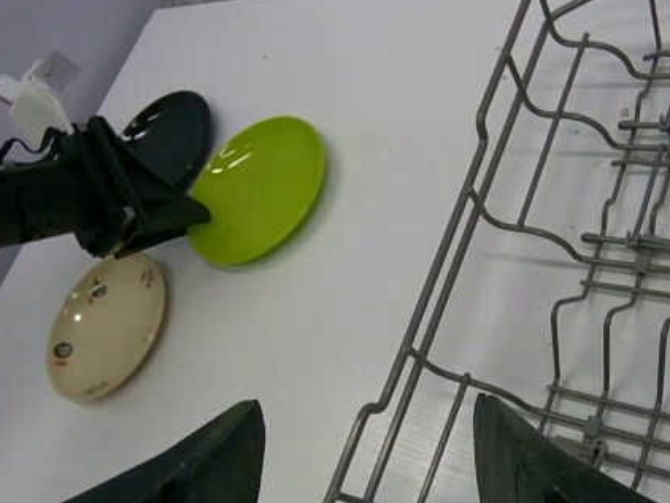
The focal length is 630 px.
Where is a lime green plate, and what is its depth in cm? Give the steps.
Location: (257, 186)
Opposite edges: (197, 251), (316, 132)
Apparent span = √((316 - 197)² + (251 - 132)²) = 168 px
Real span ≈ 14.9 cm
Depth = focal length × real span / apparent span = 630 × 14.9 / 168 = 55.9 cm
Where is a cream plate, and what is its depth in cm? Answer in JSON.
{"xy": [107, 324], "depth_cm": 59.6}
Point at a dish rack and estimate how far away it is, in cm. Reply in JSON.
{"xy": [661, 270], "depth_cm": 36.5}
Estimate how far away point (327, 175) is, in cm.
53.7
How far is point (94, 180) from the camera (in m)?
0.481
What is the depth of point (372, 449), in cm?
41.7
